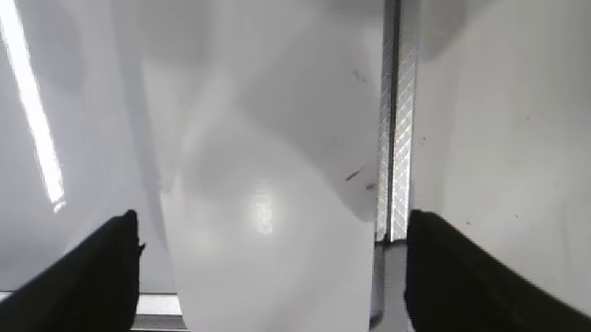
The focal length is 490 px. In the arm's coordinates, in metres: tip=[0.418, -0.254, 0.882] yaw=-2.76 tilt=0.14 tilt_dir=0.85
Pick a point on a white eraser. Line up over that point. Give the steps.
White eraser: at (266, 142)
Going straight down, the gripper lands at: (275, 207)
Offset right in the image ≈ -0.003 m
Offset up in the image ≈ 0.020 m
Image right, in the arm's axes = (cos(yaw), sin(yaw)) = (cos(-2.76), sin(-2.76)) = (-0.928, -0.372)
Image up, in the arm's axes = (-sin(yaw), cos(yaw)) = (0.372, -0.928)
Move = offset right * image right + offset up * image up = -0.003 * (-0.928, -0.372) + 0.020 * (0.372, -0.928) = (0.010, -0.017) m
Target = tip + move = (0.418, -0.254) + (0.010, -0.017) = (0.428, -0.271) m
Length of the move = sqrt(0.010^2 + (-0.017)^2) = 0.01972 m
Lined up to begin with (within 0.02 m)? 0.01972 < 0.02, so yes
